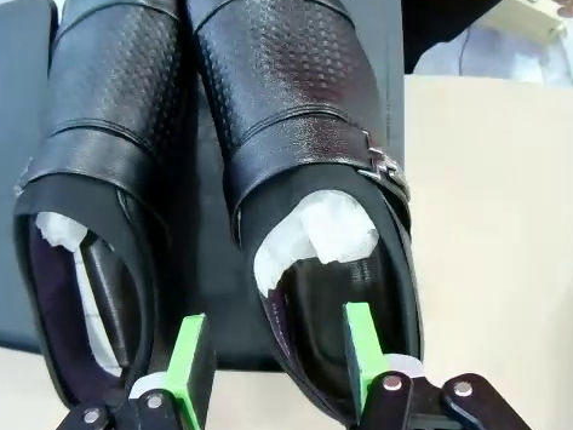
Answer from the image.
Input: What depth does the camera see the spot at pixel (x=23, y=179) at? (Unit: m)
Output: 0.170
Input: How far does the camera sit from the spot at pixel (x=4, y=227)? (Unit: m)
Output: 0.264
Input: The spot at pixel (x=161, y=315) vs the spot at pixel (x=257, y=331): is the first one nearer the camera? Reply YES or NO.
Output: YES
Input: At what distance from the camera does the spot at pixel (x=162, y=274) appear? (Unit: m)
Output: 0.195
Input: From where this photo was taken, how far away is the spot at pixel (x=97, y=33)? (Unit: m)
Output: 0.192
